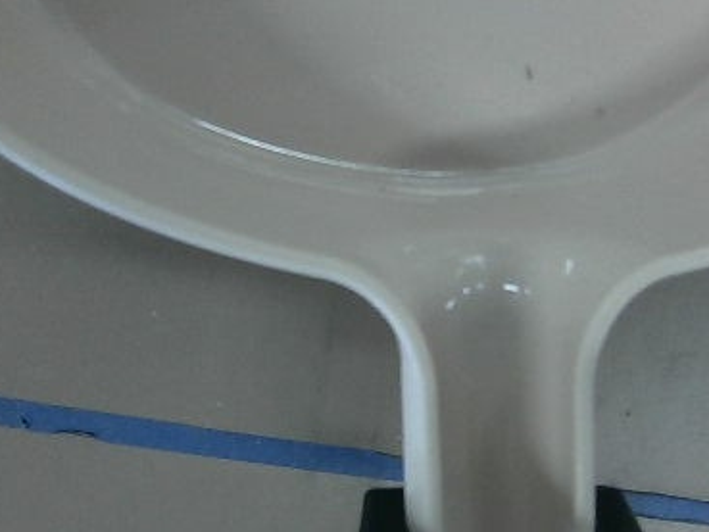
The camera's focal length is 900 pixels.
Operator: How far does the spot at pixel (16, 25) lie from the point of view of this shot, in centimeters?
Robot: 17cm
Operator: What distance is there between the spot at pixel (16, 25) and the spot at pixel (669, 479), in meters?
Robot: 0.25m
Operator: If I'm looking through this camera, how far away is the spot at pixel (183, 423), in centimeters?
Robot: 30cm
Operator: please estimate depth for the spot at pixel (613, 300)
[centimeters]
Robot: 14cm
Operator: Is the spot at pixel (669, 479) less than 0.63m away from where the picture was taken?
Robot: yes
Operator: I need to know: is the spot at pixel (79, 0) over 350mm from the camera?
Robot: no
